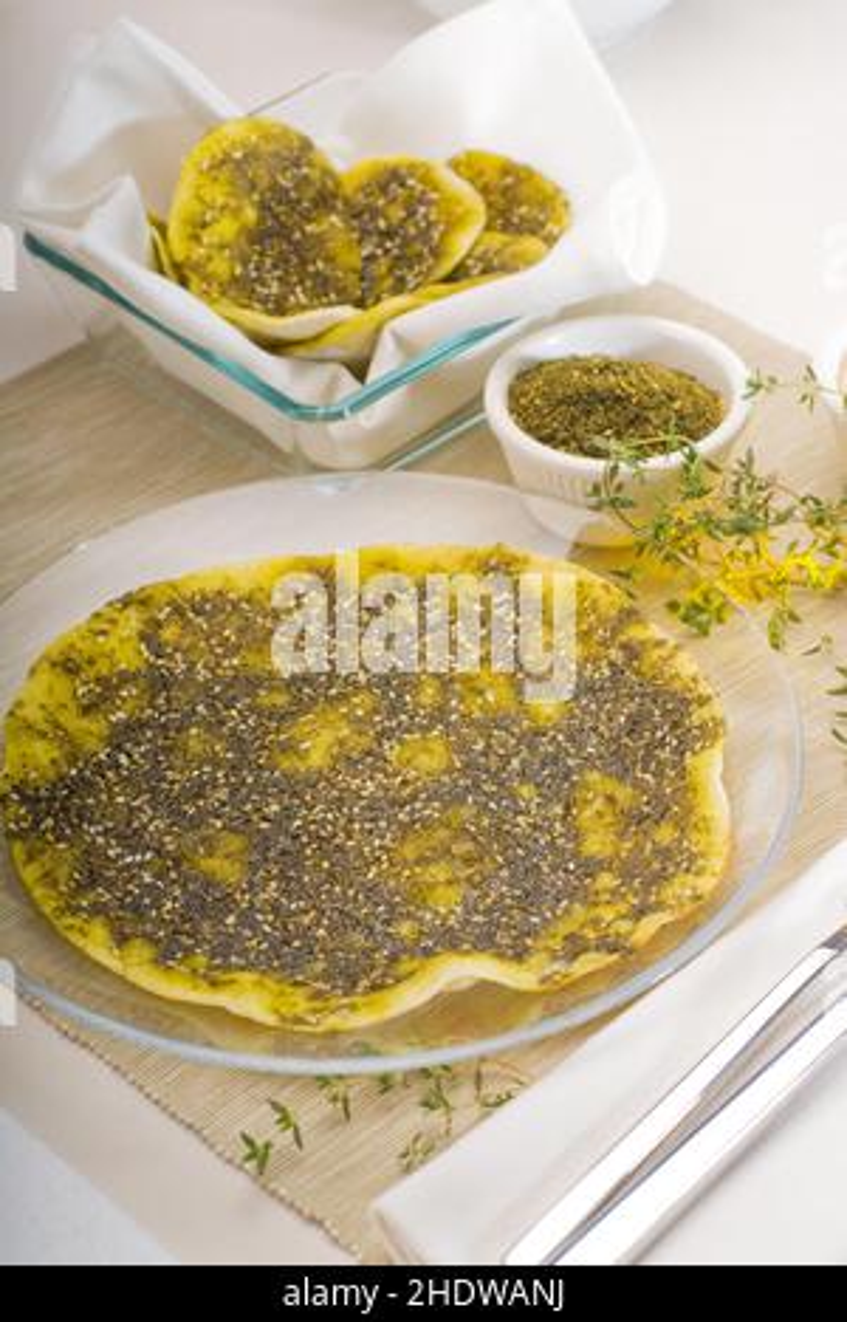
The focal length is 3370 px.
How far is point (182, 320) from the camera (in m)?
1.133
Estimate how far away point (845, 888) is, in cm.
96.6
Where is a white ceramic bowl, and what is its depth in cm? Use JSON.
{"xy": [583, 473], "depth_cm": 108.9}
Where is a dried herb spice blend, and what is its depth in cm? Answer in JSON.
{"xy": [614, 405], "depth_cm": 111.0}
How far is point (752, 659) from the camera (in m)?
1.025
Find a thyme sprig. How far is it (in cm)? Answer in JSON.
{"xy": [430, 1103], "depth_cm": 94.1}
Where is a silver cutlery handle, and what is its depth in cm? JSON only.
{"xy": [662, 1120], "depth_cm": 89.6}
